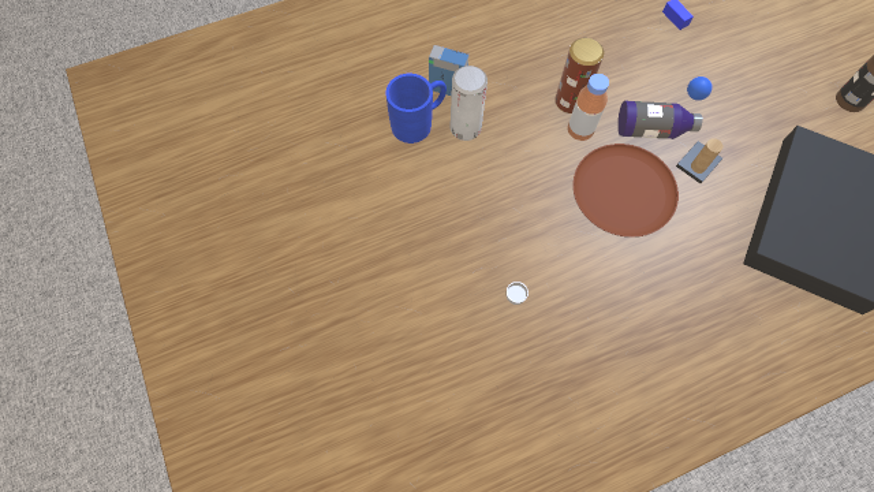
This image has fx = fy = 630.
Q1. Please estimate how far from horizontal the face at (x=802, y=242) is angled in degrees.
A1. Around 0 deg

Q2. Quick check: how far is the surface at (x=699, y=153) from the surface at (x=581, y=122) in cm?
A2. Around 19cm

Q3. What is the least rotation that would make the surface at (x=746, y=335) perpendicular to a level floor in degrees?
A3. Around 90 deg

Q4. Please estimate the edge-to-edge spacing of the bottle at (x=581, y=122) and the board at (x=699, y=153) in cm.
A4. Around 14cm

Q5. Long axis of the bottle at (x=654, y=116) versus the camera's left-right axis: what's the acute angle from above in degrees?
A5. Around 4 deg

